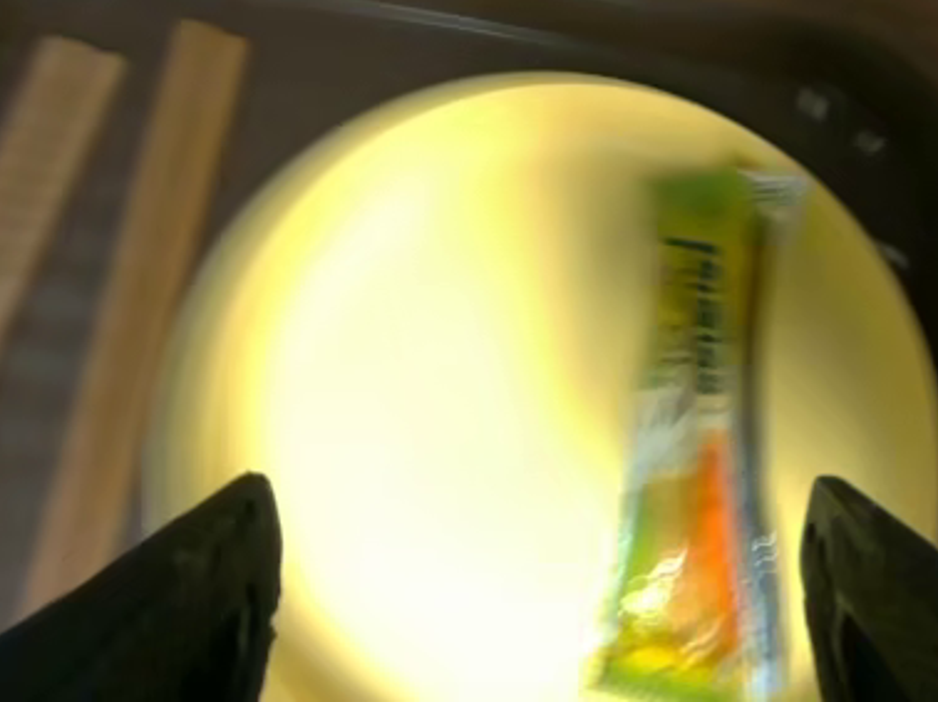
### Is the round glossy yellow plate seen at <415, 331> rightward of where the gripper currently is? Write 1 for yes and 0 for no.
0

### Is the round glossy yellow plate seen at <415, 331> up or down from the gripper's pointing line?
down

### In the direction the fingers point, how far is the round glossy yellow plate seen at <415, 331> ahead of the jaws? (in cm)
12 centimetres

